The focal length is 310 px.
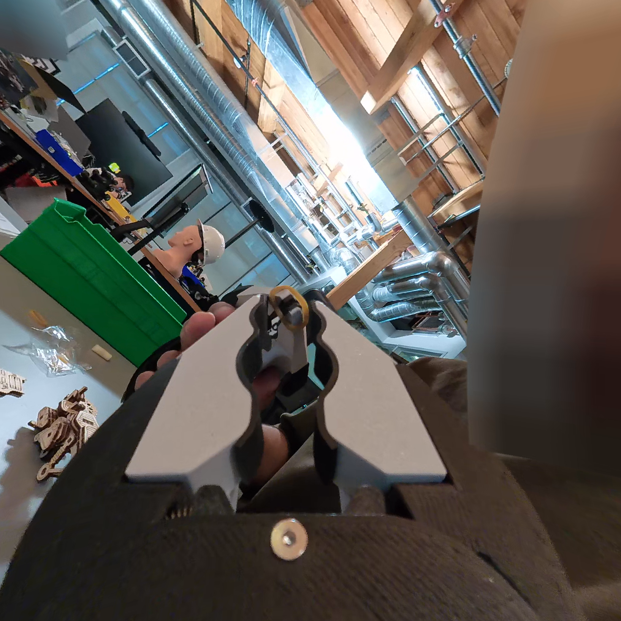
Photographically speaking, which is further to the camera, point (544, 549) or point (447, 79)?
point (447, 79)

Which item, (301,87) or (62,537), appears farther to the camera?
(301,87)

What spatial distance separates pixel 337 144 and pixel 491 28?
3.952 ft

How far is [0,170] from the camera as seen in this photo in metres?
2.474

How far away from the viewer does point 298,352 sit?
0.172 m

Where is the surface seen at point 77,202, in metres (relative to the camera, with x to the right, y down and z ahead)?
(-2.263, -1.030, 2.920)

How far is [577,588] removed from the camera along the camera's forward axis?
0.534 ft

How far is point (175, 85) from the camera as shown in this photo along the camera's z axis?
512.5 cm

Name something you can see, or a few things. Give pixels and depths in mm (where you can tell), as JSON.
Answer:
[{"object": "clear plastic bag", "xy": [48, 351]}, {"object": "small yellow band", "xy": [289, 307]}, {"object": "green bin", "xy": [87, 270], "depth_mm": 424}]

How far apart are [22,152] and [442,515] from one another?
302.0cm

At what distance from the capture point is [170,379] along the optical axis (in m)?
0.084

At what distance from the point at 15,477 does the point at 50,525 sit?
203 millimetres

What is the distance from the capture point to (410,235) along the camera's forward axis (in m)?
2.938

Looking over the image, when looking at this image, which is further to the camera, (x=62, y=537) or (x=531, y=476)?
(x=531, y=476)

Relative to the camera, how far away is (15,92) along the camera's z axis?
5.983 ft

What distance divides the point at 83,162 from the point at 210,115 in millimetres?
2142

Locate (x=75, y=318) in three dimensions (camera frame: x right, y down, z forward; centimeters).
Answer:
(-34.6, 1.3, 42.9)

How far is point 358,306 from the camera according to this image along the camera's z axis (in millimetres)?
4657
